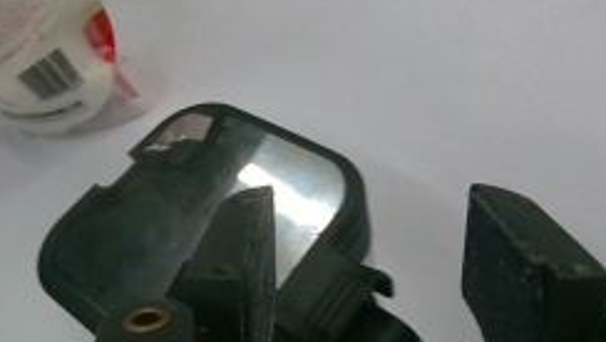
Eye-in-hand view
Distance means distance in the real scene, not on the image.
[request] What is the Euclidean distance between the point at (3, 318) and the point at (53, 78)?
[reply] About 11.7 centimetres apart.
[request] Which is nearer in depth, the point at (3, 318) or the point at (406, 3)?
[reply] It looks like the point at (3, 318) is nearer.
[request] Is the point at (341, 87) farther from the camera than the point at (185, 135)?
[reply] Yes
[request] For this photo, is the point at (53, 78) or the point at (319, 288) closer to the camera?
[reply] Looks like the point at (319, 288).
